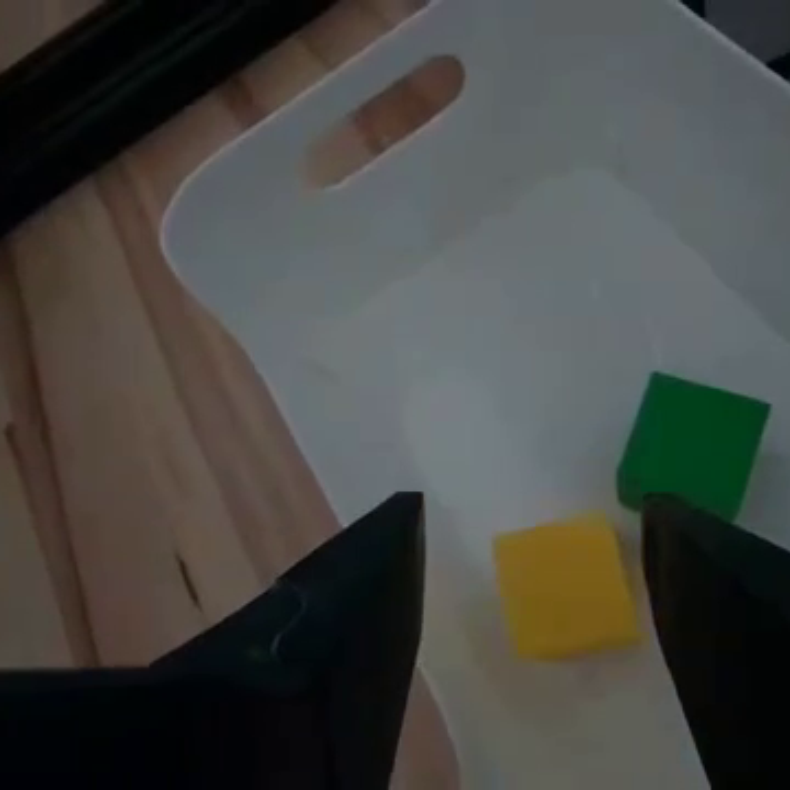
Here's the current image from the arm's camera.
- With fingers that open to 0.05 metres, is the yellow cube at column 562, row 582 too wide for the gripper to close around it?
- no
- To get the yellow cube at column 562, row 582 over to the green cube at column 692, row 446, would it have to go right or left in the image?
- right
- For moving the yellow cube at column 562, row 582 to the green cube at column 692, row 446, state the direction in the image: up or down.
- up
